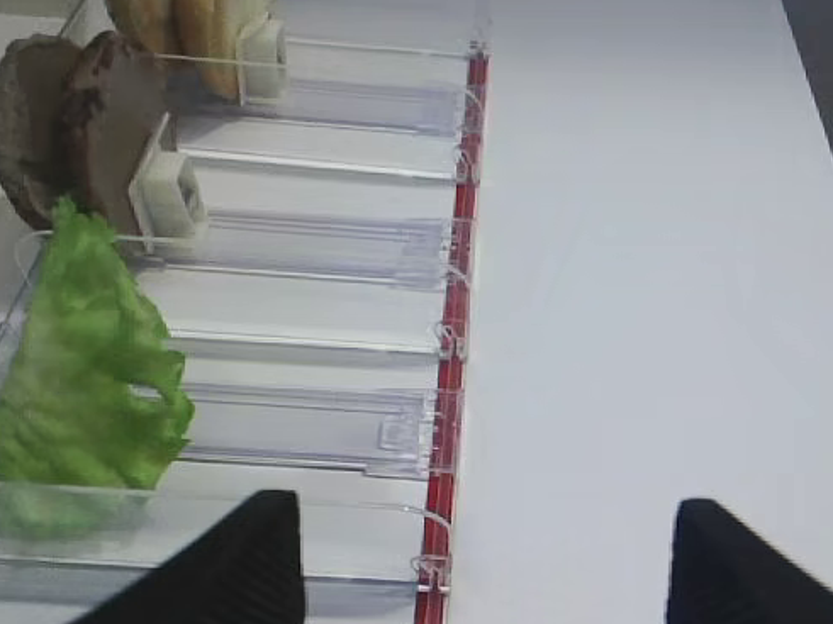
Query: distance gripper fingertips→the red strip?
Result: The gap is 18.3 cm.
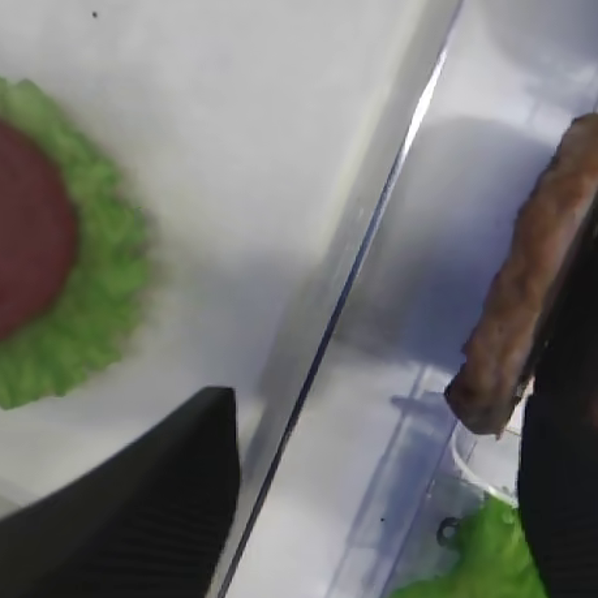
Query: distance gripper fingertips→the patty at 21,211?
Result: The gap is 16.1 cm.
